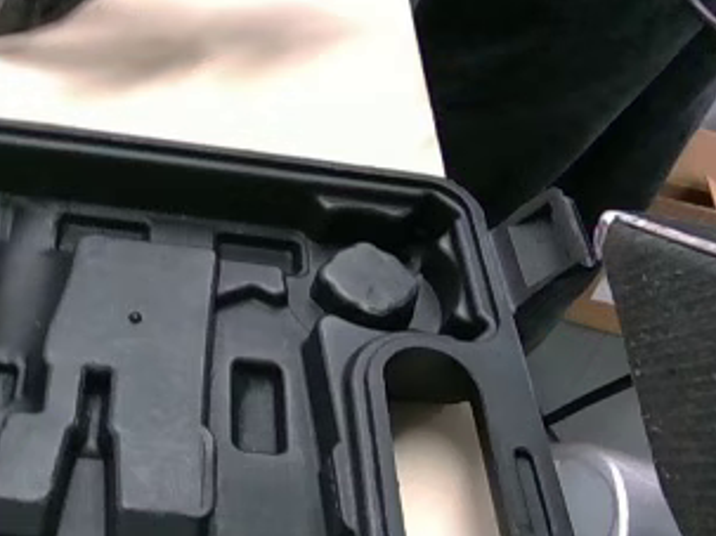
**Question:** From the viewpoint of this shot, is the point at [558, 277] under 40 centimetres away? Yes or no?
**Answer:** yes

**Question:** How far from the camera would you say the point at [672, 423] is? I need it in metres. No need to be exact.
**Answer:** 0.09 metres

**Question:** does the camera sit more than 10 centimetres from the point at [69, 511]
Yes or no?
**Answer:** yes

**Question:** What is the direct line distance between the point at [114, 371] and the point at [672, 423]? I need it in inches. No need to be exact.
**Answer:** 6 inches

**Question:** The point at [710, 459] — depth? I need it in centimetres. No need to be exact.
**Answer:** 9 centimetres

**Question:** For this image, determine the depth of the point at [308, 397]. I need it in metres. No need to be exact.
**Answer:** 0.25 metres

